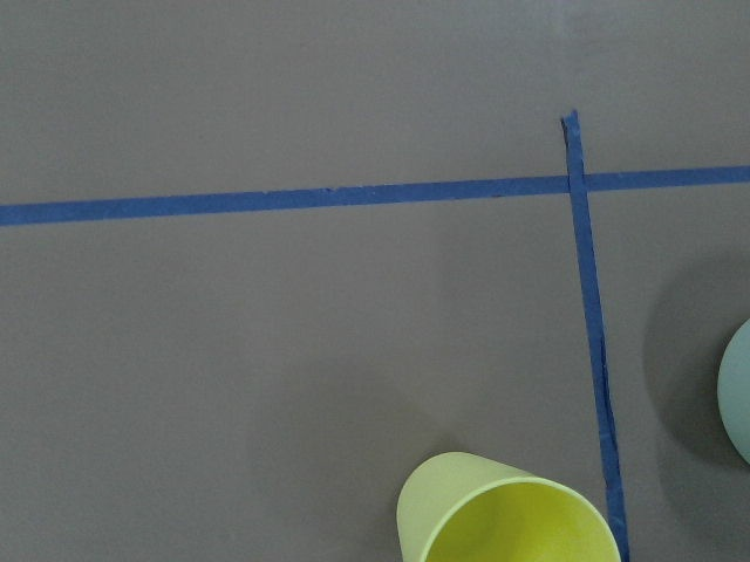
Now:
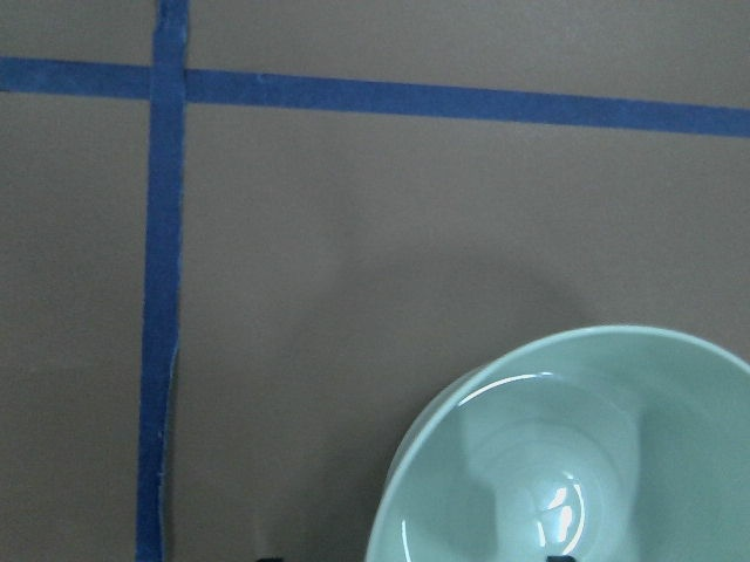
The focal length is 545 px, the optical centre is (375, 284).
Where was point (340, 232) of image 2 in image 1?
[670, 252]
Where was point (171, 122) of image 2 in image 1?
[582, 203]
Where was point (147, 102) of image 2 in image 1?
[568, 194]
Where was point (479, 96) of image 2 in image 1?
[727, 171]
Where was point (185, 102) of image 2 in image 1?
[587, 192]
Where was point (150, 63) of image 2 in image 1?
[566, 174]
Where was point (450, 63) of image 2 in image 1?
[710, 155]
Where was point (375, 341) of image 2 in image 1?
[696, 308]
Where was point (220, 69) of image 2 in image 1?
[601, 172]
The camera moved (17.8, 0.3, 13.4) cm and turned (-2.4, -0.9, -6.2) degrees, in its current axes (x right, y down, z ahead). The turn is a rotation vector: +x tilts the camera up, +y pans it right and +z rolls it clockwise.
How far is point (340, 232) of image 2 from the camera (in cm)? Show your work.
In image 1: (670, 252)
Lens distortion: small
Without the rotation = (670, 252) rotated by (2.4, 0.9, 6.2) degrees = (685, 262)
Parallax in x = 685 - 340 = 345 px
Pixels from centre = 685 - 375 = 310 px
Depth = (focal length * move right - pixels from centre * move ahead) / parallax = (545 * 17.8 - 310 * 13.4) / 345 = (9701 - 4154) / 345 = 5547 / 345 = 16.1 cm
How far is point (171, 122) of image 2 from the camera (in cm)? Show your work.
In image 1: (582, 203)
Lens distortion: small
Without the rotation = (582, 203) rotated by (2.4, 0.9, 6.2) degrees = (602, 203)
Parallax in x = 602 - 171 = 431 px
Pixels from centre = 602 - 375 = 227 px
Depth = (focal length * move right - pixels from centre * move ahead) / parallax = (545 * 17.8 - 227 * 13.4) / 431 = (9701 - 3041.8) / 431 = 6659.2 / 431 = 15.5 cm
